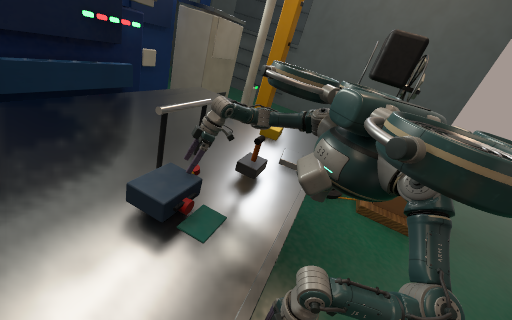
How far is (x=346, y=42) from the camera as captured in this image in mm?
5557

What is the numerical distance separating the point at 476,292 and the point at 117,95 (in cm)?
335.1

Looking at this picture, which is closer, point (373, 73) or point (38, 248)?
point (38, 248)

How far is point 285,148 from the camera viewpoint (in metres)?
1.414

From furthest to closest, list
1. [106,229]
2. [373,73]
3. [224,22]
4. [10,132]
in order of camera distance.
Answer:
[224,22], [373,73], [10,132], [106,229]

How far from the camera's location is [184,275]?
0.575 meters

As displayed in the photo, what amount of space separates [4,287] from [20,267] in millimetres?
44

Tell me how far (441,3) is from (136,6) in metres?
5.705

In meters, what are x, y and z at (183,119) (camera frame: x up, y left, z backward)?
(0.254, 0.455, -1.459)

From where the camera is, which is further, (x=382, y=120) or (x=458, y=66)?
(x=458, y=66)

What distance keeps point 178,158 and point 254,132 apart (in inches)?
27.06

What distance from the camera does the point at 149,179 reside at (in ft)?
2.275

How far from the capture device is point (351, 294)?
0.399 meters

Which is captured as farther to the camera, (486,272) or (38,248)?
(486,272)

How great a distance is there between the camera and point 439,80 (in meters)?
5.113

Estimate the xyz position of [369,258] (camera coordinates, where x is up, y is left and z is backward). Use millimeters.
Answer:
(-886, -1021, -2088)

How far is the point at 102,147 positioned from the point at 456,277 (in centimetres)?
304.3

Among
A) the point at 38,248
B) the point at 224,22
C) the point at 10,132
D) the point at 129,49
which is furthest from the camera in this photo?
the point at 224,22

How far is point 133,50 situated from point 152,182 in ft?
5.593

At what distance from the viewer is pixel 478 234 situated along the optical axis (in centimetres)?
309.0

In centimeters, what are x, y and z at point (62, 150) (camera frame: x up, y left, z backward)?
(3.5, 72.1, -86.5)

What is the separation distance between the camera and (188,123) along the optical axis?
4.675ft

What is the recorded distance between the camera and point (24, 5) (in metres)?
1.191
